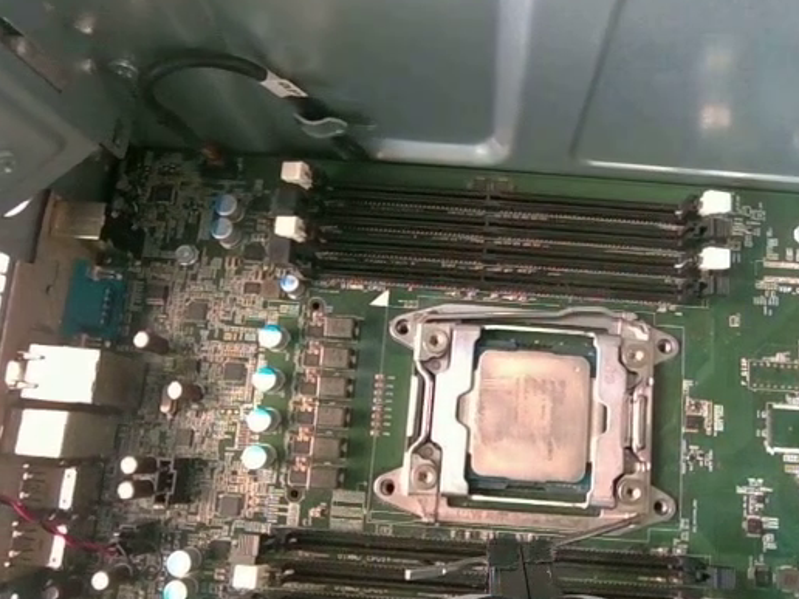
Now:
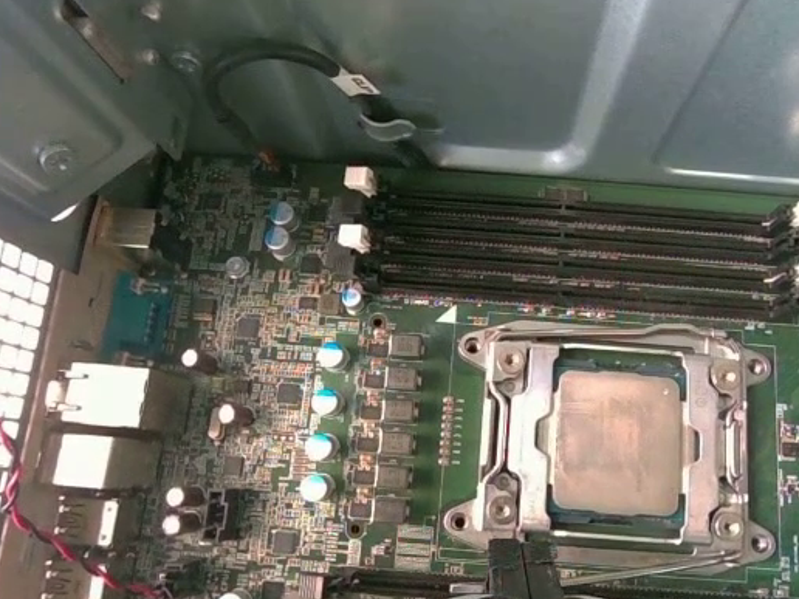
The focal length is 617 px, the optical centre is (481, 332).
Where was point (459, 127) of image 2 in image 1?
[389, 124]
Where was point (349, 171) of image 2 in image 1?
[285, 166]
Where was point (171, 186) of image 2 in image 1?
[123, 179]
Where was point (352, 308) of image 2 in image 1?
[291, 293]
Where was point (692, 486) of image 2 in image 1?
[599, 455]
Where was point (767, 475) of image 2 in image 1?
[671, 446]
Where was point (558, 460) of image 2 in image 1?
[476, 432]
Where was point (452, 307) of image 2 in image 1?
[385, 291]
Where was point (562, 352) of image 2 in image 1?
[484, 333]
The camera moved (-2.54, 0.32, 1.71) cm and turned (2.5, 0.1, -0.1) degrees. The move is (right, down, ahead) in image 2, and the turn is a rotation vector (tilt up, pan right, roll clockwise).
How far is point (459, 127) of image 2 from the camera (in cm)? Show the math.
Match in image 1: (389, 124)
Lens distortion: small
Without the rotation = (389, 124) rotated by (-2.5, -0.1, 0.1) degrees = (389, 153)
Shift in x = 389 - 459 = -70 px
Pixels from centre = 389 - 481 = -92 px
Depth = (focal length · move right - pixels from centre · move ahead) / shift = (617 · (-2.54) - (-92) · 1.71) / (-70) = (-1567.18 - (-157.32)) / (-70) = -1409.86 / (-70) = 20.1 cm
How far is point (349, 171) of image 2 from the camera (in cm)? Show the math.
Match in image 1: (285, 166)
Lens distortion: small
Without the rotation = (285, 166) rotated by (-2.5, -0.1, 0.1) degrees = (286, 194)
Shift in x = 286 - 349 = -63 px
Pixels from centre = 286 - 481 = -195 px
Depth = (focal length · move right - pixels from centre · move ahead) / shift = (617 · (-2.54) - (-195) · 1.71) / (-63) = (-1567.18 - (-333.45)) / (-63) = -1233.73 / (-63) = 19.6 cm
